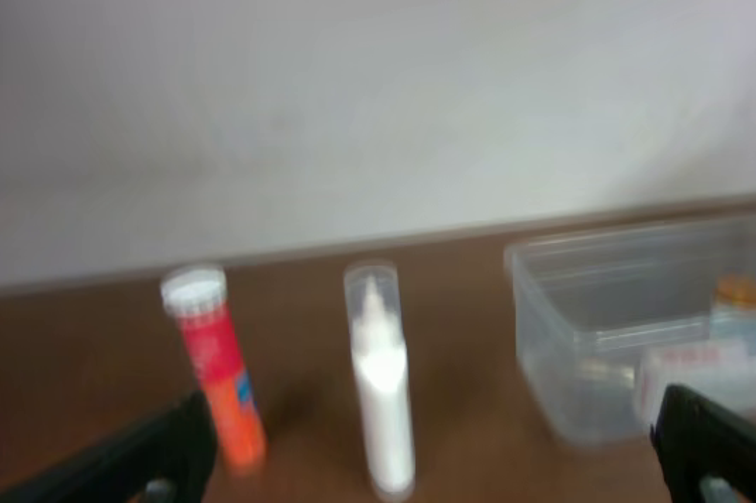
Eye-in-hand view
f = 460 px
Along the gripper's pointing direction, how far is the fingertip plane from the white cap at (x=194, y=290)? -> 152mm
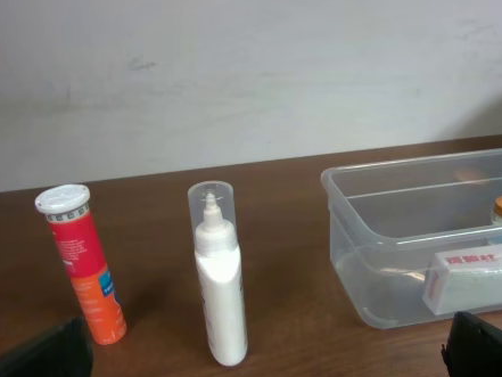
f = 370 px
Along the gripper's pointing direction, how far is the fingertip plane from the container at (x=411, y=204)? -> 285mm
